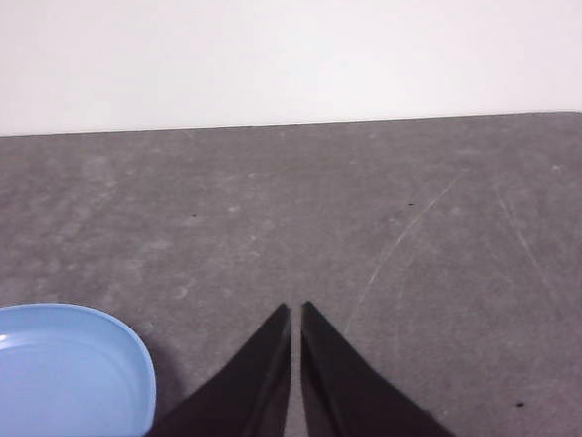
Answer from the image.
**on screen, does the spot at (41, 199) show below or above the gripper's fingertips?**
above

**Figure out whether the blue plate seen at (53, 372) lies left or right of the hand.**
left

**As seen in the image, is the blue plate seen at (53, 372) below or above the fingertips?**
below

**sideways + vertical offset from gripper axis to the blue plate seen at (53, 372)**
left 15.4 centimetres; down 12.8 centimetres

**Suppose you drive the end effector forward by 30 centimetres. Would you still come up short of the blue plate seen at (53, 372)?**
no

